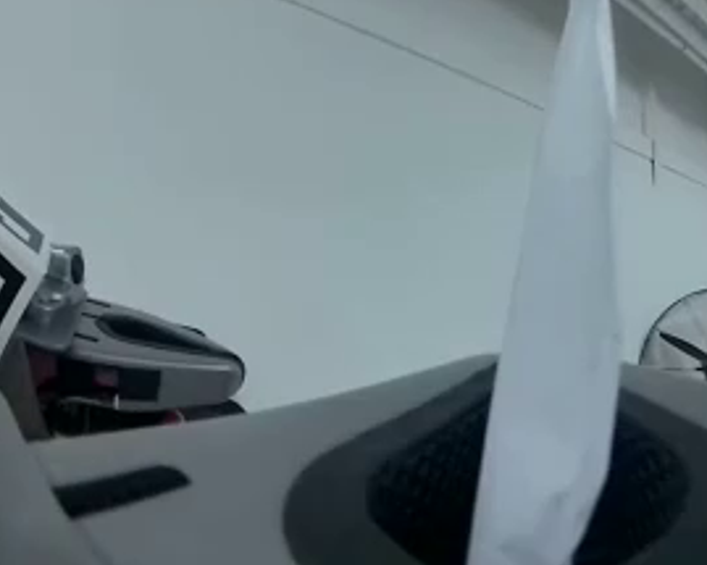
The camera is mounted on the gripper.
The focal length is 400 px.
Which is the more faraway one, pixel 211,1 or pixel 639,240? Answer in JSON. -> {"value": "pixel 639,240"}
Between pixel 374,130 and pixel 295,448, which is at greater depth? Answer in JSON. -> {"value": "pixel 374,130"}
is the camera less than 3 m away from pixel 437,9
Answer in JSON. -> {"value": true}
